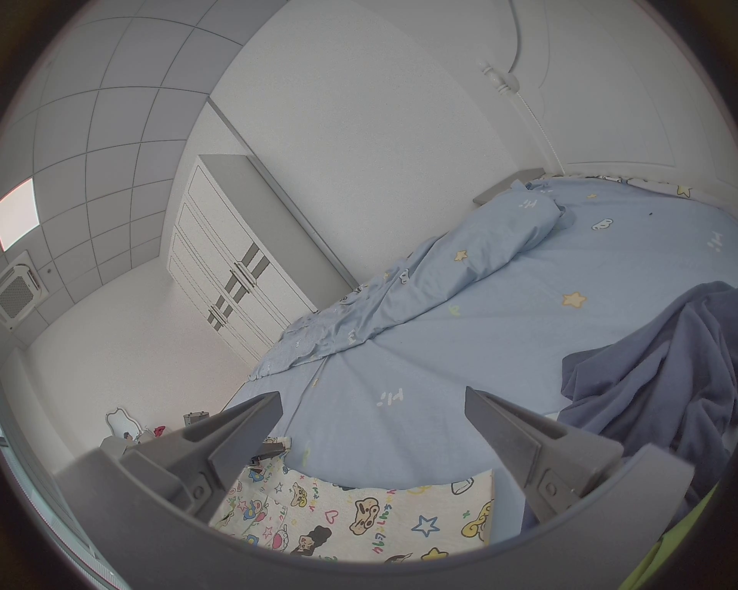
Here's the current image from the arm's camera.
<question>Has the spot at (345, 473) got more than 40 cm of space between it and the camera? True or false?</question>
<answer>False.</answer>
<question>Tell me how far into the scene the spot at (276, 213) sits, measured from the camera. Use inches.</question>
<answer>56.7 in.</answer>
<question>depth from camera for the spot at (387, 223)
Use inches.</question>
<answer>56.8 in.</answer>
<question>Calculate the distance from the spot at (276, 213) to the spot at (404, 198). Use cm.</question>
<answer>99.3 cm.</answer>
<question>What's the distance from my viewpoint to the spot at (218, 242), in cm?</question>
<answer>131.6 cm.</answer>
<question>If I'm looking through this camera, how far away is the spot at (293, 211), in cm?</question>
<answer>156.5 cm.</answer>
